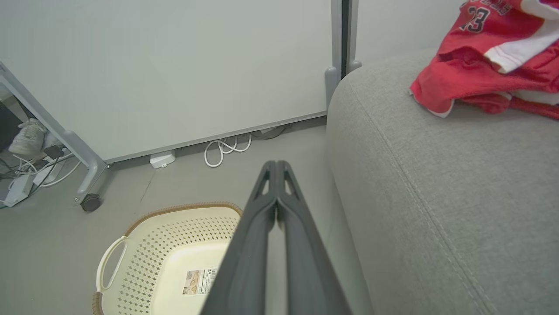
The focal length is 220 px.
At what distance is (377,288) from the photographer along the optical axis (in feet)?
0.895

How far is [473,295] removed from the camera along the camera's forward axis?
0.491ft

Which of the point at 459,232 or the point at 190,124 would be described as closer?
the point at 459,232

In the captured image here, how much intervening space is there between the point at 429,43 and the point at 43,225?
58.39 inches

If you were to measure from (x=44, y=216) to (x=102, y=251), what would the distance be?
41.2 cm

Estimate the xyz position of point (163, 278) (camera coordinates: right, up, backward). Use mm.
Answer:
(-286, -309, -528)

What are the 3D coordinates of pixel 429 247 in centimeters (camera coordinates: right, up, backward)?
(13.6, -8.2, -18.7)

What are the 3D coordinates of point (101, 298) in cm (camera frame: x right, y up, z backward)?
(-32.9, -26.7, -38.0)

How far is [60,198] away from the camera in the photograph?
0.843 metres

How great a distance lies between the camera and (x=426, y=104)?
0.260 meters

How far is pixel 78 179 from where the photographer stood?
916mm

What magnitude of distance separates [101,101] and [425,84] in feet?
2.817

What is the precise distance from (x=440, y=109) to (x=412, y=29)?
1.750 ft

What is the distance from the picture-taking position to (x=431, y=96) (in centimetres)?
24.9

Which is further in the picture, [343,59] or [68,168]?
[68,168]

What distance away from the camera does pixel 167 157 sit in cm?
85.9

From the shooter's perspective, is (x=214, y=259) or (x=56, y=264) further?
(x=56, y=264)

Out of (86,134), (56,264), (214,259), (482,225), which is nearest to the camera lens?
(482,225)

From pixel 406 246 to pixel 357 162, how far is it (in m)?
0.138

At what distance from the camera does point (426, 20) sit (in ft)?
1.973

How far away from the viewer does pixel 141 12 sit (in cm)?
52.6

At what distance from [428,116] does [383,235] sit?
15.6 cm

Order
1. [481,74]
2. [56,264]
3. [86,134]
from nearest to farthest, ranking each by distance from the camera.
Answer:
1. [481,74]
2. [56,264]
3. [86,134]
